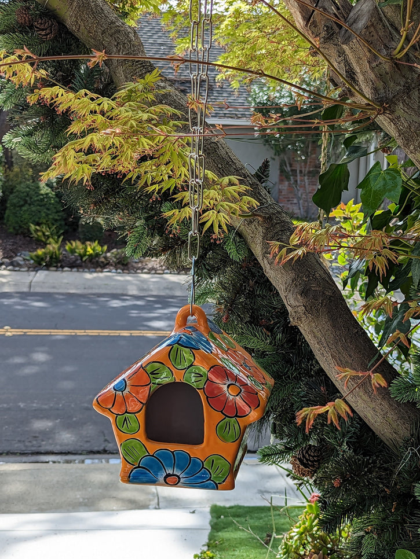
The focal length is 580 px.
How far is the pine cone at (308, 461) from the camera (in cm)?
181.7
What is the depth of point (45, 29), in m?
1.826
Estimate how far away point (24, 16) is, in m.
1.803
